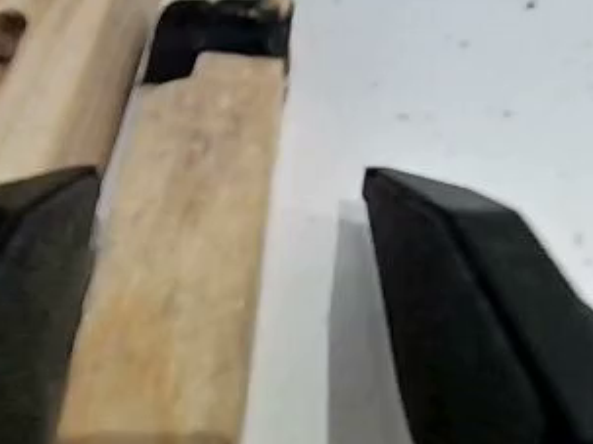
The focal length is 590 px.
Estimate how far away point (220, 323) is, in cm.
8.7
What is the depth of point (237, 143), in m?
0.102
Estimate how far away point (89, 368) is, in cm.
8.7
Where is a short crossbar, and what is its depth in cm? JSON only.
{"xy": [186, 251], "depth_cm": 9.4}
